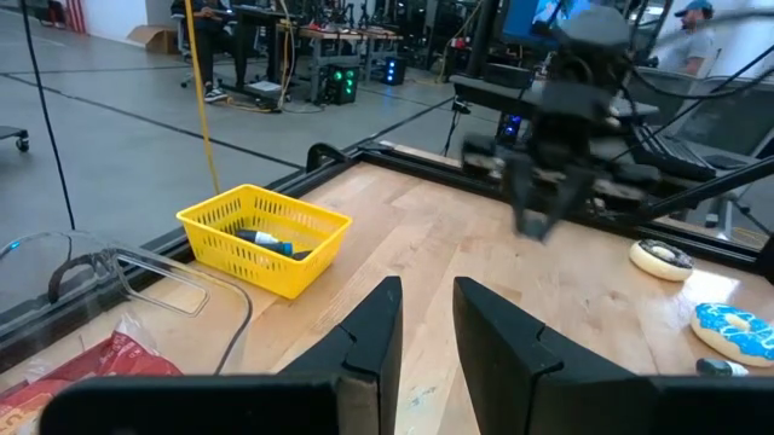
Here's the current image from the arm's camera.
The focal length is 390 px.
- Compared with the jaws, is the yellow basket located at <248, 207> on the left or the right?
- For the yellow basket located at <248, 207>, it's left.
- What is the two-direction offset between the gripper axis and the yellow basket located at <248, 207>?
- It's 18.7 centimetres to the left and 9.3 centimetres down in the gripper's frame.
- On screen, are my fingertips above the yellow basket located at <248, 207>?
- No.
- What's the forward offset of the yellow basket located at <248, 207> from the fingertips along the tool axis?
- Roughly 36.5 centimetres.
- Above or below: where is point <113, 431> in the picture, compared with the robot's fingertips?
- In the picture, point <113, 431> is below the robot's fingertips.
